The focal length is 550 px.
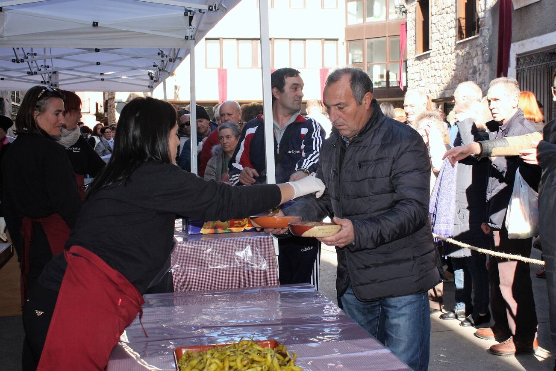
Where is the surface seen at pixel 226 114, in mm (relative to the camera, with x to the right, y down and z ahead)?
(-609, -841, 6467)

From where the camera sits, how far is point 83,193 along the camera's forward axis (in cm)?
507

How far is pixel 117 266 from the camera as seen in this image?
6.55 feet

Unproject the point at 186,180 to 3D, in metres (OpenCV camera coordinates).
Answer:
(-0.34, -0.02, 2.06)

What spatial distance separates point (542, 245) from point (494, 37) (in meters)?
12.4

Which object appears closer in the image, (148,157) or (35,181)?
(148,157)

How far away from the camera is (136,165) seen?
203 centimetres

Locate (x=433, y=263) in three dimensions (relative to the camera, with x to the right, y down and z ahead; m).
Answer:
(0.74, 0.37, 2.60)

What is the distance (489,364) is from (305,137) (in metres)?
2.12

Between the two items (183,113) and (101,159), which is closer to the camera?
(101,159)

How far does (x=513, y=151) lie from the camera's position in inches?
128

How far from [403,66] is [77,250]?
81.1 feet

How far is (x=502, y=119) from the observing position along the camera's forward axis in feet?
13.1

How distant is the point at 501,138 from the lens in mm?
3363

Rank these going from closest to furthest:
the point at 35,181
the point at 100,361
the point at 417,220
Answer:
1. the point at 100,361
2. the point at 417,220
3. the point at 35,181

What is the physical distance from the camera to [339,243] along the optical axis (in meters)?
2.30

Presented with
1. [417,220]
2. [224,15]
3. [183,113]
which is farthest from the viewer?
[183,113]

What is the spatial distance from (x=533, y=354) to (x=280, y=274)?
1999mm

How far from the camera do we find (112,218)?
79.3 inches

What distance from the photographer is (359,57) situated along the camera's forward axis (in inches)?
1127

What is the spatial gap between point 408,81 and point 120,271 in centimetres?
1801

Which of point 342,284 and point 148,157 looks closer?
point 148,157

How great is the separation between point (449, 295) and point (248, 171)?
121 inches
